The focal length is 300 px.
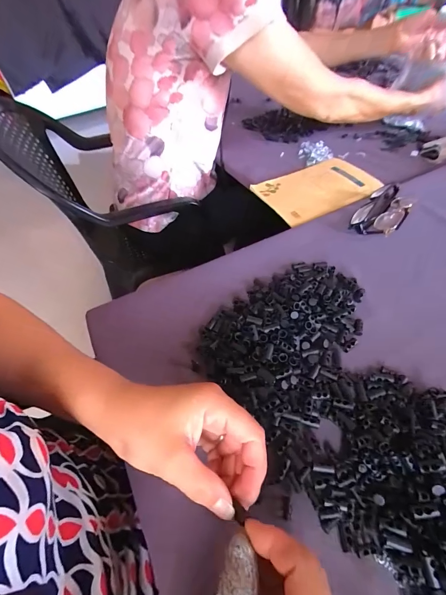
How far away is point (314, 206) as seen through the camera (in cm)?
52.9

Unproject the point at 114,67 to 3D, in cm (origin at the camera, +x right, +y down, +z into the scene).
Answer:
(-18.9, -39.9, 52.0)

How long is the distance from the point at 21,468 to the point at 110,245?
62.5cm

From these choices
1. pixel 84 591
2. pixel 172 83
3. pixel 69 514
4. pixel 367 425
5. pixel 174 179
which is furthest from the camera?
pixel 174 179

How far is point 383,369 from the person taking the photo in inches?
12.32

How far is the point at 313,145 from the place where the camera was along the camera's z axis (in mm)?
683

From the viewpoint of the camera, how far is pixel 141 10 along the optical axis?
19.07 inches

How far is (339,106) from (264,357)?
52.0 cm

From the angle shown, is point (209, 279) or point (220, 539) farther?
point (209, 279)

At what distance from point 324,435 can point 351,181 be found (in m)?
0.480

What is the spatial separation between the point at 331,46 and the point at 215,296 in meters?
0.673

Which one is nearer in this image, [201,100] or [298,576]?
[298,576]

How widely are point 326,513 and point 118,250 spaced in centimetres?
67.6

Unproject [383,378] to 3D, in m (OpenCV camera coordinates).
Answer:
(0.165, 0.084, 0.308)

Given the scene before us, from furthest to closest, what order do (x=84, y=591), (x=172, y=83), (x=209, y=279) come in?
(x=172, y=83) → (x=209, y=279) → (x=84, y=591)

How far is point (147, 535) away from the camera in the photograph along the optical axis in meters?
0.240

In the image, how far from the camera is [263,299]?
35.9 centimetres

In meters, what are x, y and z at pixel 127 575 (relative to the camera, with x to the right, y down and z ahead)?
(-0.077, 0.225, 0.242)

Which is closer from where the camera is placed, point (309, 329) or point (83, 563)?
point (83, 563)

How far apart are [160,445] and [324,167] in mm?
592

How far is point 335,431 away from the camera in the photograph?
0.279 meters

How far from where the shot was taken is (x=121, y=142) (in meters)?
0.611

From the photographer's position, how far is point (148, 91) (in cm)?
53.2
